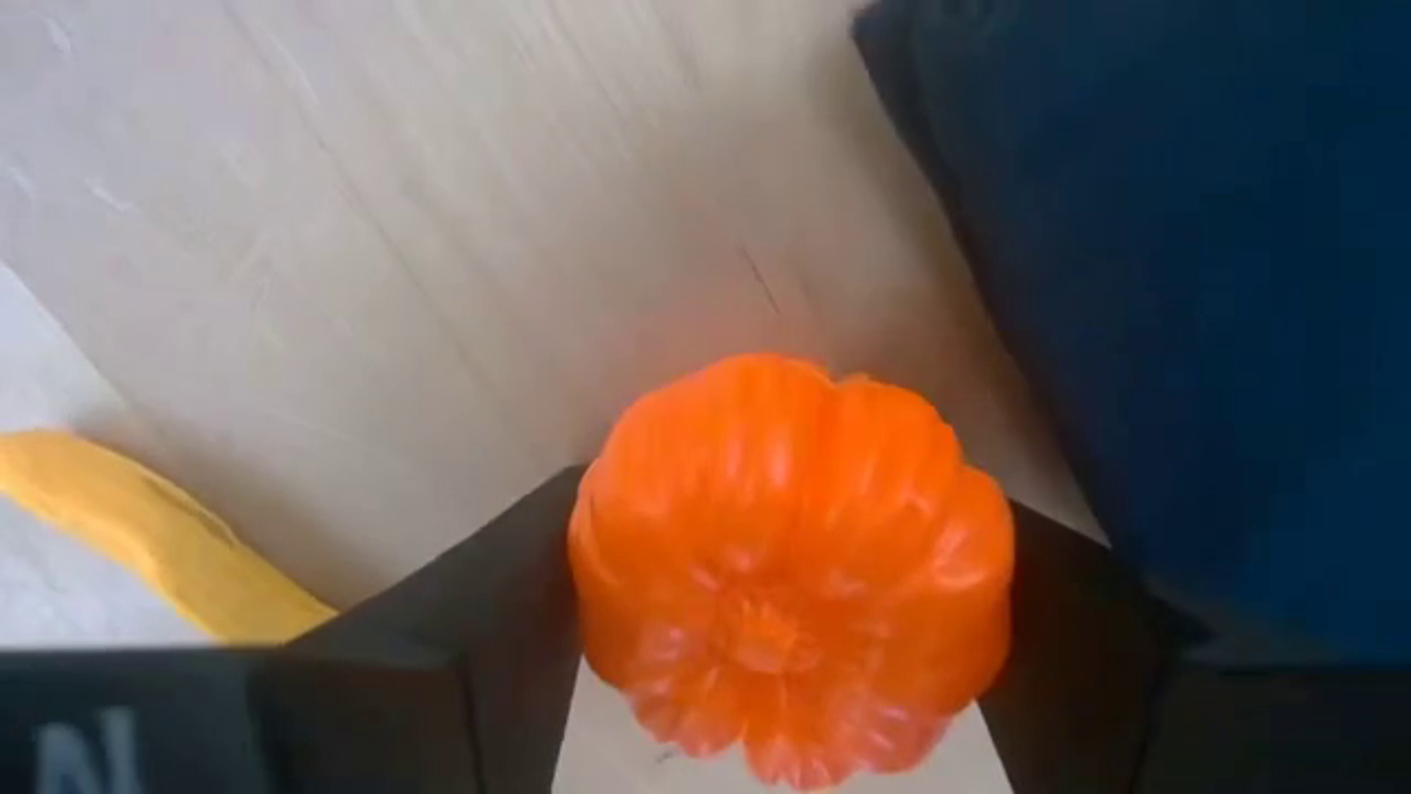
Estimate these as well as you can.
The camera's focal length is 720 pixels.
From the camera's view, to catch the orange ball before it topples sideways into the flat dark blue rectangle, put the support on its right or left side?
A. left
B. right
B
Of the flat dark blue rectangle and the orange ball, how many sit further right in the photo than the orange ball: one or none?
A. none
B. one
B
